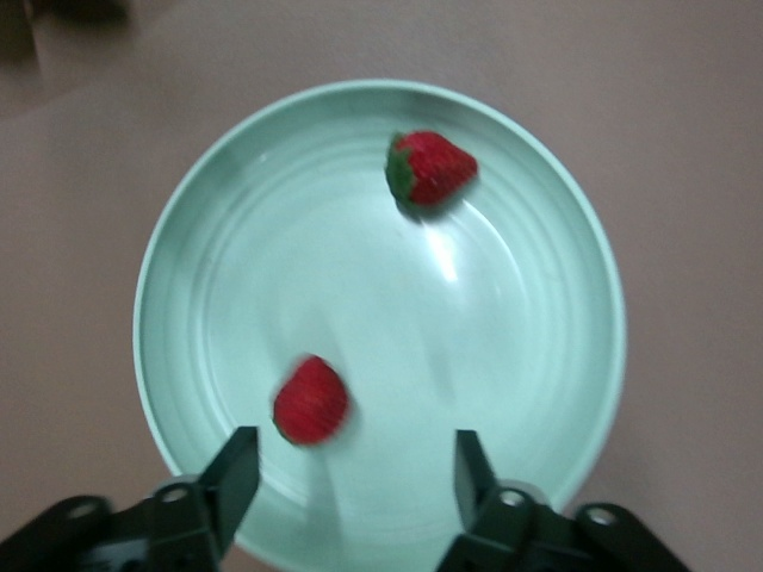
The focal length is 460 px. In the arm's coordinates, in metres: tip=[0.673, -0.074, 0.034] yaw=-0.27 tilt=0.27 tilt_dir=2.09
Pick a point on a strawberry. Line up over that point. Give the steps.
Strawberry: pixel (311, 404)
Going straight down, the gripper lands at: (376, 444)
Error right in the picture ~ -0.023 m
Error up in the picture ~ 0.019 m
Picture right, in the arm's axes = (cos(yaw), sin(yaw)) = (cos(-0.27), sin(-0.27)) = (0.964, -0.267)
Picture up, in the arm's axes = (-sin(yaw), cos(yaw)) = (0.267, 0.964)
Move = error right * picture right + error up * picture up = -0.023 * (0.964, -0.267) + 0.019 * (0.267, 0.964) = (-0.017, 0.024) m
Goal = tip + move = (0.673, -0.074) + (-0.017, 0.024) = (0.656, -0.050) m
Distance to move = sqrt((-0.017)**2 + 0.024**2) = 0.029 m
Lined up to begin with (within 0.02 m)? 0.029 >= 0.02, so no
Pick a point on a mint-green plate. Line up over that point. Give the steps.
Mint-green plate: pixel (475, 316)
Going straight down, the gripper lands at: (376, 444)
Error right in the picture ~ 0.043 m
Error up in the picture ~ 0.053 m
Picture right, in the arm's axes = (cos(yaw), sin(yaw)) = (cos(-0.27), sin(-0.27)) = (0.964, -0.267)
Picture up, in the arm's axes = (-sin(yaw), cos(yaw)) = (0.267, 0.964)
Move = error right * picture right + error up * picture up = 0.043 * (0.964, -0.267) + 0.053 * (0.267, 0.964) = (0.056, 0.040) m
Goal = tip + move = (0.673, -0.074) + (0.056, 0.040) = (0.729, -0.034) m
Distance to move = sqrt(0.056**2 + 0.040**2) = 0.069 m
Lined up to begin with (within 0.02 m)? 0.069 >= 0.02, so no
